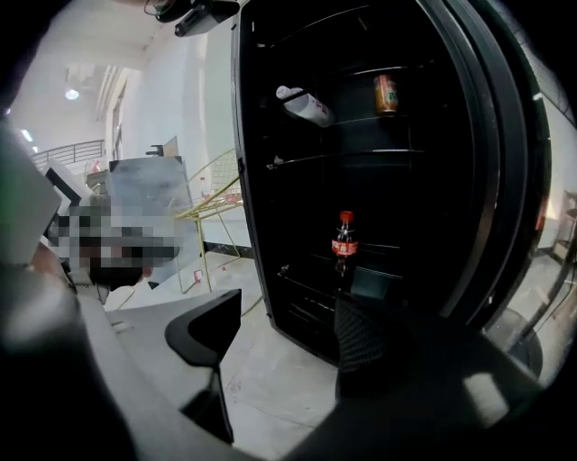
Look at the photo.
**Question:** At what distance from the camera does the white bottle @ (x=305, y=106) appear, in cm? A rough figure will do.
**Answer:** Maybe 27 cm.

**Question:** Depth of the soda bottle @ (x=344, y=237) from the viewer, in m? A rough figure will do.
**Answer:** Approximately 0.28 m.

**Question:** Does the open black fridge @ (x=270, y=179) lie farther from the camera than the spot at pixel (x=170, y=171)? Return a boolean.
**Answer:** False

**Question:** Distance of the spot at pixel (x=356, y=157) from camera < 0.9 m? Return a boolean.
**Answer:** True

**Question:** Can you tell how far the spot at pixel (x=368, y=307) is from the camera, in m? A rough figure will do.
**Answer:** It's roughly 0.06 m from the lens.

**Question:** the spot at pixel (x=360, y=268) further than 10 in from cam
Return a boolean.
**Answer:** True

